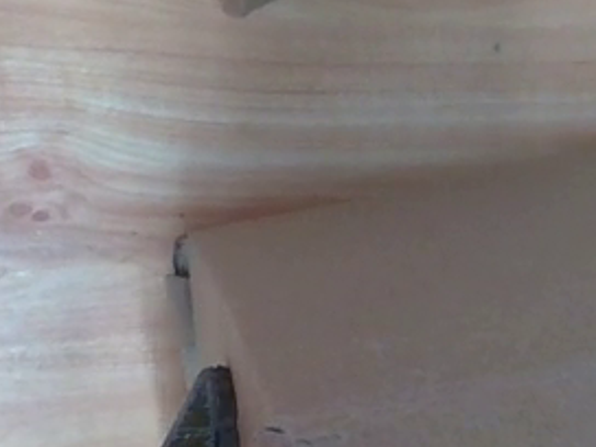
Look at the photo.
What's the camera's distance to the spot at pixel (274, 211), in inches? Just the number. 9.8
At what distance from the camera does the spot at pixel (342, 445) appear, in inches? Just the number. 3.8
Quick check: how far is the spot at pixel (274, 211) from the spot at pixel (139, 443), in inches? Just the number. 2.8
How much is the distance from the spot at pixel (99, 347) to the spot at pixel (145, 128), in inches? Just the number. 2.3
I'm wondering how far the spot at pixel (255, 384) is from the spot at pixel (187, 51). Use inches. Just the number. 5.4
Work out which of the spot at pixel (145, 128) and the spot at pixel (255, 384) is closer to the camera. spot at pixel (255, 384)
